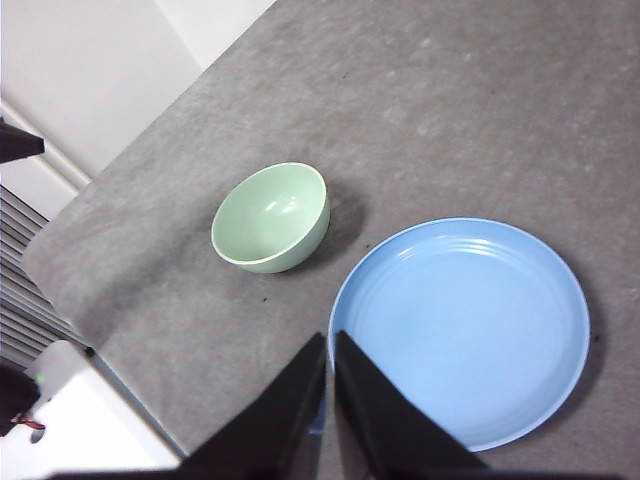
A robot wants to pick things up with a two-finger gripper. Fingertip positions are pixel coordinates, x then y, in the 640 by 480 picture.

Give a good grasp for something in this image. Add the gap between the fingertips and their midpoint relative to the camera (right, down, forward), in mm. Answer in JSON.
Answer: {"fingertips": [[279, 217], [319, 166]], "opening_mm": 80, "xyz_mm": [-32, -54, 517]}

